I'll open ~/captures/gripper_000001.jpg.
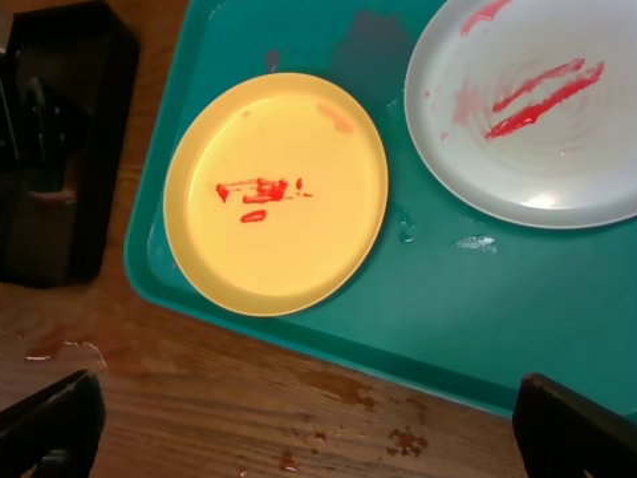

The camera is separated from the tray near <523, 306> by 276 mm.
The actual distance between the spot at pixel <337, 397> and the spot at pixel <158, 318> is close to 170 mm.
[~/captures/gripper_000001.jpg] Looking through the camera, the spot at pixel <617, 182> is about 267 mm away.
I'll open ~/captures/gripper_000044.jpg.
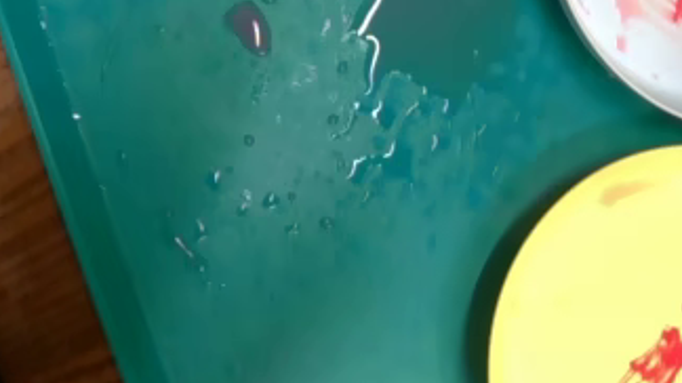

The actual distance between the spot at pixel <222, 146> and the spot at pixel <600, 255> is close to 170 mm.
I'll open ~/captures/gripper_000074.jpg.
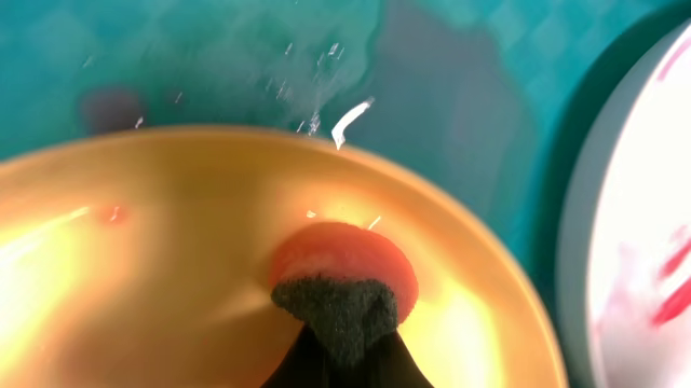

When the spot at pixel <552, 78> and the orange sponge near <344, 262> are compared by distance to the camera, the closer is the orange sponge near <344, 262>.
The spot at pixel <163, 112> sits 83 mm from the camera.
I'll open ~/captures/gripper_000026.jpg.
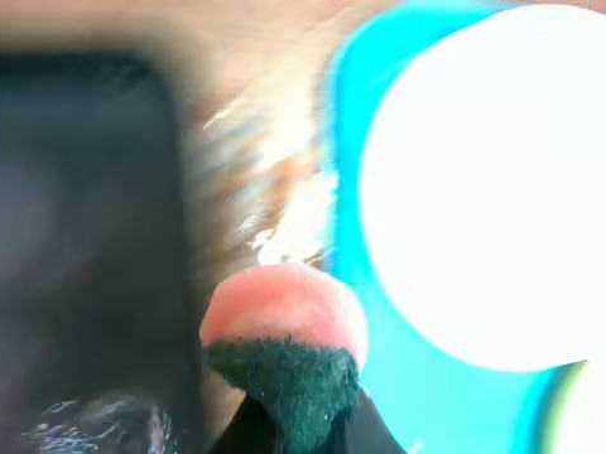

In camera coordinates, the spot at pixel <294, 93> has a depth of 214 mm.
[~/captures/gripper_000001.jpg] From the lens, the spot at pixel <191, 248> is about 355 mm away.
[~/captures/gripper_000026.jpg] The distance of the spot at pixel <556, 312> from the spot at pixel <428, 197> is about 102 mm.
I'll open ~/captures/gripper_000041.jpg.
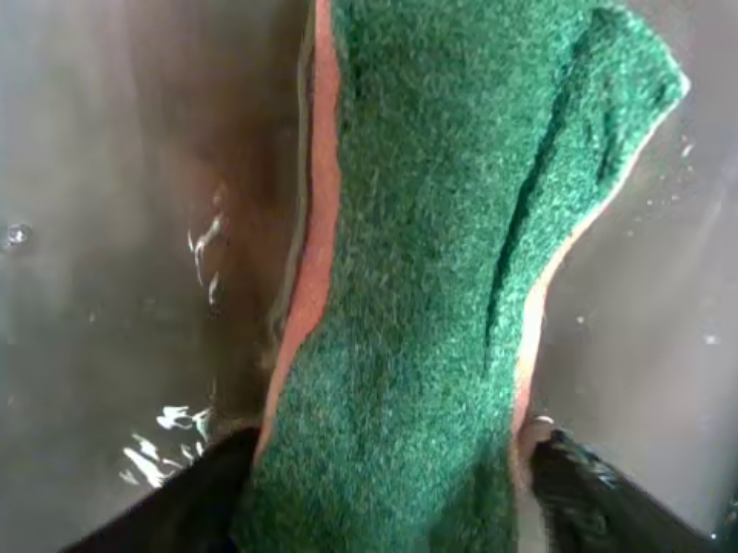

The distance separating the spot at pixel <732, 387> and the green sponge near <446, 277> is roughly 68 mm.
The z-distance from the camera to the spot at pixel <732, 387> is 93 mm.
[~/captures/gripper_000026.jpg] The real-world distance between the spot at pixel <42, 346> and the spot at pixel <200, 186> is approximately 103 mm.
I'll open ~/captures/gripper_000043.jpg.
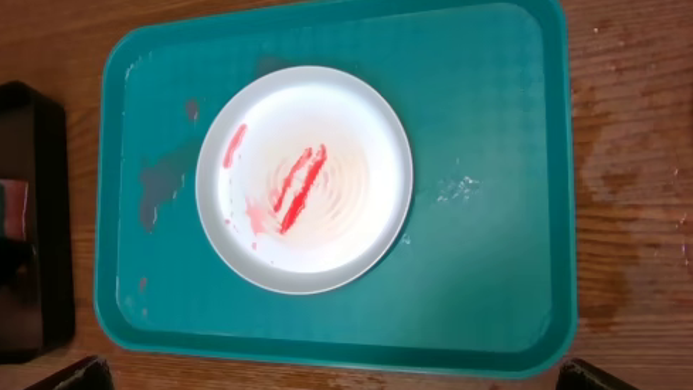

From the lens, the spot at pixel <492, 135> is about 362 mm away.
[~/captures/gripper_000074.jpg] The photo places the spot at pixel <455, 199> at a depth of 104 mm.
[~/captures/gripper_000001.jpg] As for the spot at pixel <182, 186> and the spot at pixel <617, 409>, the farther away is the spot at pixel <182, 186>.
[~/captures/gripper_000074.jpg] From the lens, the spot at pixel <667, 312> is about 129 mm away.
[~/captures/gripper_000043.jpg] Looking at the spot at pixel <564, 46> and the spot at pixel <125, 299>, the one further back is the spot at pixel <125, 299>.
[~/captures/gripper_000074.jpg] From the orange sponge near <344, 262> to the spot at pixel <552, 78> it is 88 mm.
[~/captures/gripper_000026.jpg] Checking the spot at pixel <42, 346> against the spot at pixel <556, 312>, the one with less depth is the spot at pixel <42, 346>.
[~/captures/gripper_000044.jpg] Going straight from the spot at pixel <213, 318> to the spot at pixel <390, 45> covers 137 mm.
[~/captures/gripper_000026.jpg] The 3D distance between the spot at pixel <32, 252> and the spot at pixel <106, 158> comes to 55 mm.
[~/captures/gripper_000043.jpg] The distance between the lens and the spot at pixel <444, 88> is 375 mm.
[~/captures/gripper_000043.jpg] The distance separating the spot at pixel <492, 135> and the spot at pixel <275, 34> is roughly 210 mm.
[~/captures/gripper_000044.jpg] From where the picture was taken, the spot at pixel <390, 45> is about 290 mm away.
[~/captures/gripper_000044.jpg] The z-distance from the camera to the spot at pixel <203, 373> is 283 mm.
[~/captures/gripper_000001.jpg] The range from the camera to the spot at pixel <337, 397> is 307 mm.
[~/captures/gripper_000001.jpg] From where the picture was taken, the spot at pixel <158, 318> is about 368 mm away.
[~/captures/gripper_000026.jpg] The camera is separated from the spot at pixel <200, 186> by 202 mm.
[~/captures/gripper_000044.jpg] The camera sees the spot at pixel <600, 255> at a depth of 304 mm.
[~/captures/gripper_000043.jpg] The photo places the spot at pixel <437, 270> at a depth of 359 mm.
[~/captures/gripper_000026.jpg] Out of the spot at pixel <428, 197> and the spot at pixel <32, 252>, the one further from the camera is the spot at pixel <428, 197>.
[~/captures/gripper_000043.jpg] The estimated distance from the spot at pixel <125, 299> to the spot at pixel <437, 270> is 291 mm.
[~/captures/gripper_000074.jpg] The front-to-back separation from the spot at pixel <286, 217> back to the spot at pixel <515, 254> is 25 mm.
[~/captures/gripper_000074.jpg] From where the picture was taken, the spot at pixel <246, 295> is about 86 mm away.
